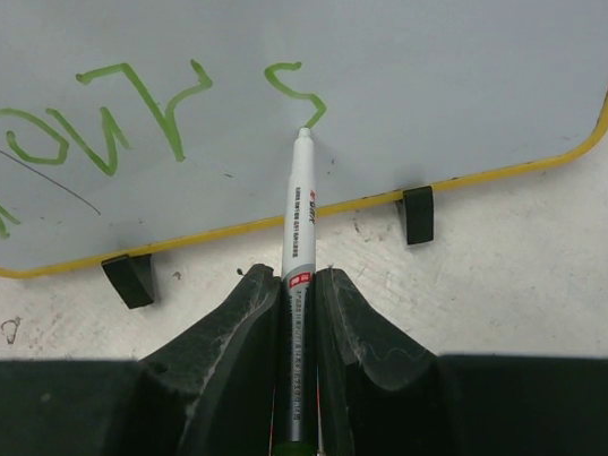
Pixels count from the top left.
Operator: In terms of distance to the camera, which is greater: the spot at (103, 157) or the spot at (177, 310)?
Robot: The spot at (177, 310), it's more distant.
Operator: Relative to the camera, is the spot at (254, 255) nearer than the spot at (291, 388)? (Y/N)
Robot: N
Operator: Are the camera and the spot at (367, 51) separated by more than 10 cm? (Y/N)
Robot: Y
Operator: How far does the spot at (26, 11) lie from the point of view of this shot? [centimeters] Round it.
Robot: 15 cm.
